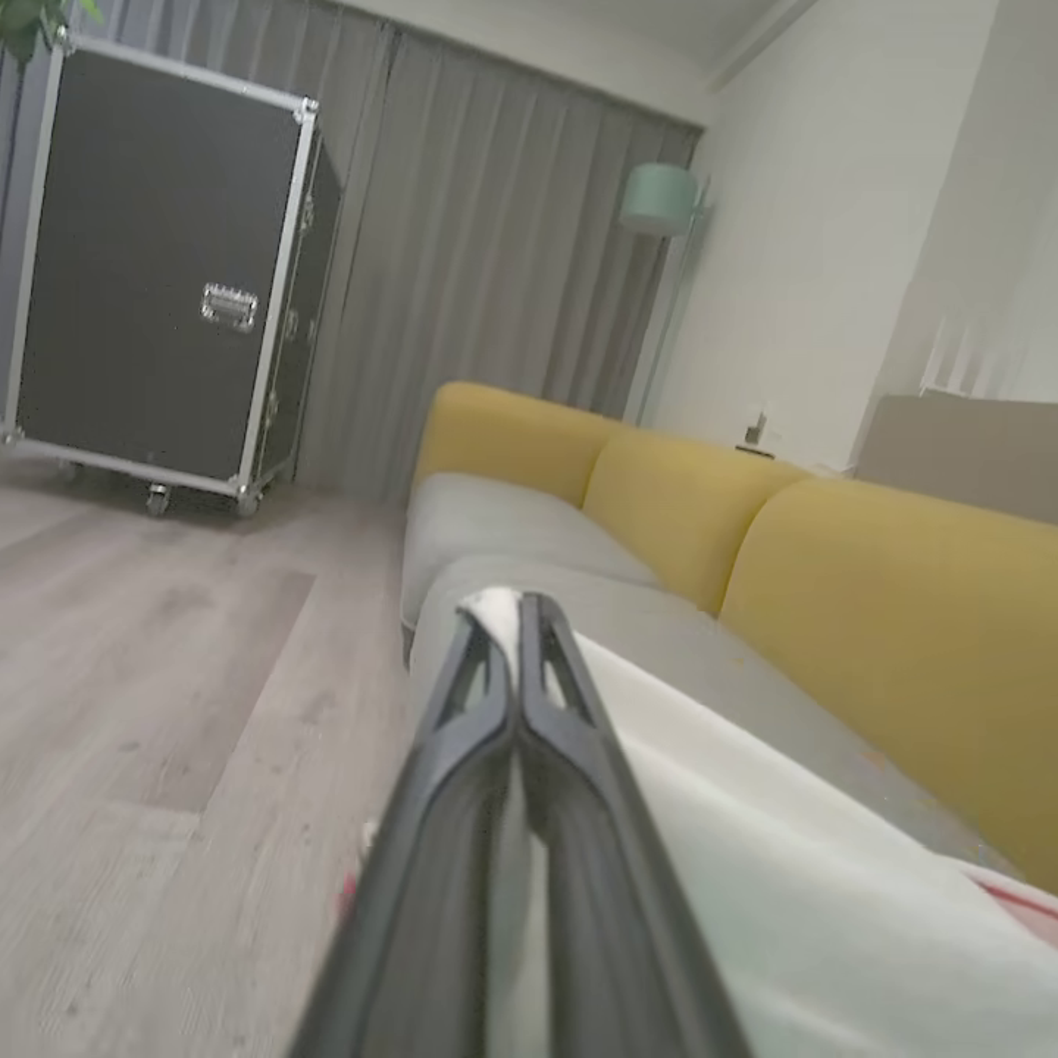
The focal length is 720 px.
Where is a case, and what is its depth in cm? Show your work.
Position in the image: (156, 265)
Opposite edges: (138, 479), (208, 71)
Size in the image = sqrt((208 - 138)^2 + (479 - 71)^2) = 414 px
Real size ≈ 117.9 cm
Distance = focal length * real size / size in the image = 720 * 117.9 / 414 = 205.0 cm
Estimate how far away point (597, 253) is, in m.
3.322
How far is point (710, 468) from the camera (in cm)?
171.3
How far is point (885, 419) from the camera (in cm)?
162.5
